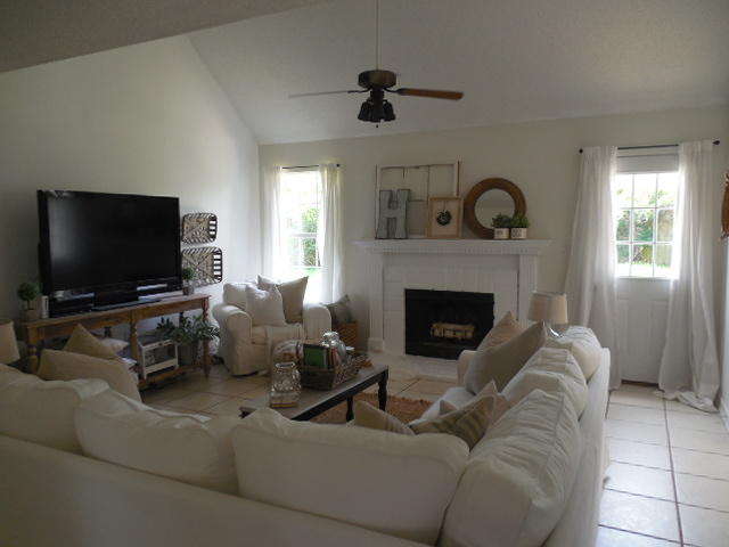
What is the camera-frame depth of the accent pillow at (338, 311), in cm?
600.8
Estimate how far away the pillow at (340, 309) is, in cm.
600.8
